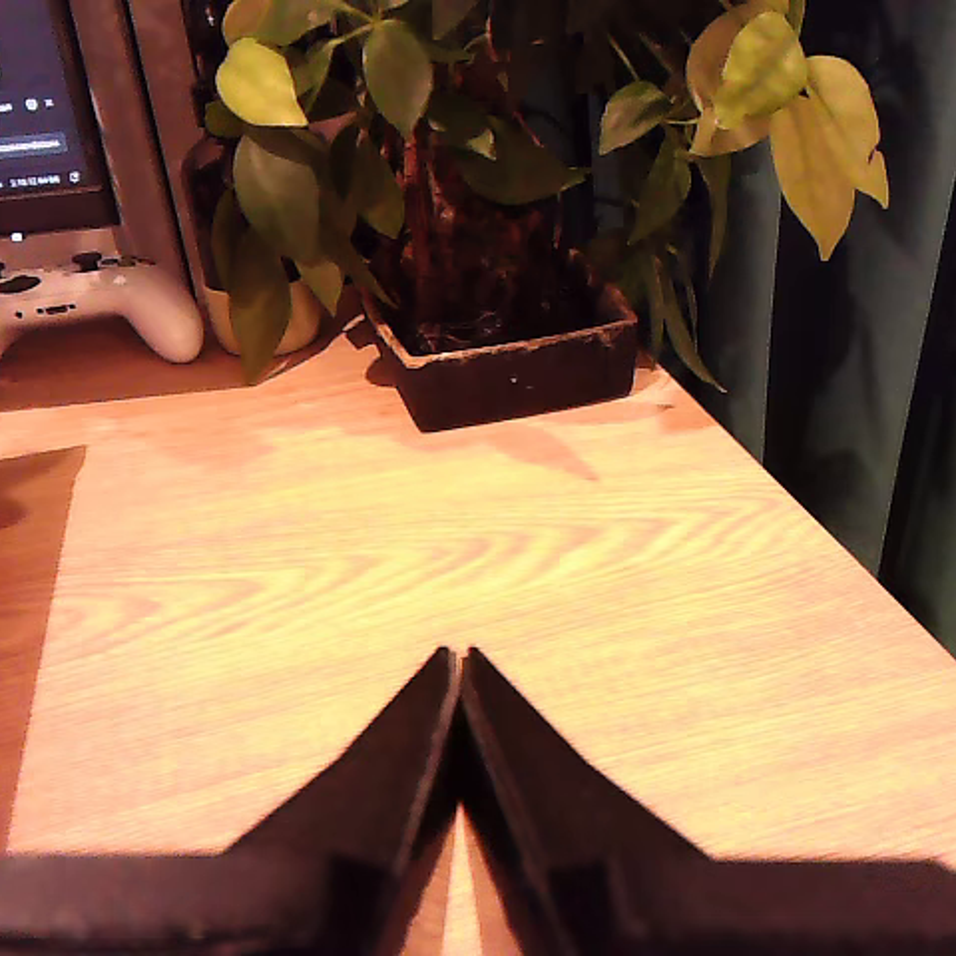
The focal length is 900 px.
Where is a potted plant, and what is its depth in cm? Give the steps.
Location: (395, 170)
Endpoints: (216, 214), (849, 214)
Apparent size = 849 - 216 = 633 px
Actual size ~ 29.9 cm
Depth = focal length * actual size / apparent size = 900 * 29.9 / 633 = 42.5 cm
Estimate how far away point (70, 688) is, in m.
0.321
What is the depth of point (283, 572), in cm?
36.8
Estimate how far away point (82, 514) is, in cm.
41.5
